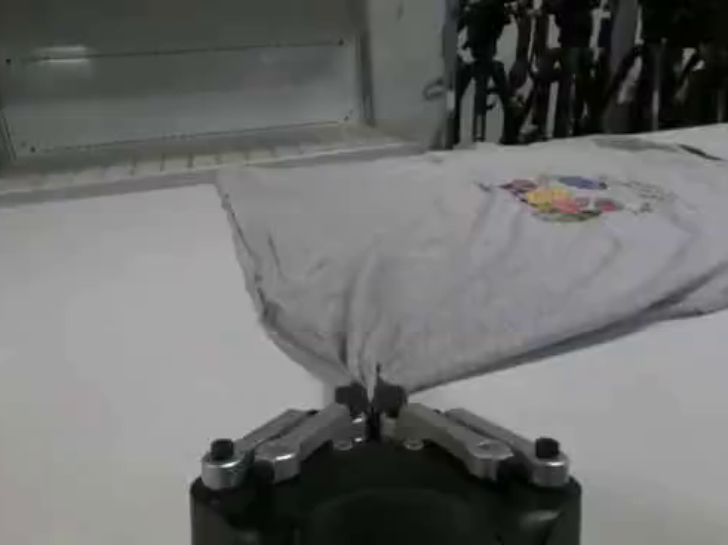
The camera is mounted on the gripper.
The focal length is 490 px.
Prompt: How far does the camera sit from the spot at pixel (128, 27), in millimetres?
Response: 1121 mm

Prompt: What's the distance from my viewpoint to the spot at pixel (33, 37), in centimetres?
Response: 106.6 cm

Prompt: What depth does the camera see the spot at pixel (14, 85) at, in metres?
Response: 1.089 m

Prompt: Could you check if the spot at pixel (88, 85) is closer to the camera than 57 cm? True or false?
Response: false

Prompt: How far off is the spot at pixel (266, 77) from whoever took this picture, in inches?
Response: 50.0 in

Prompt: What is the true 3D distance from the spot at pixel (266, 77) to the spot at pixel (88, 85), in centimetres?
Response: 43.0 cm

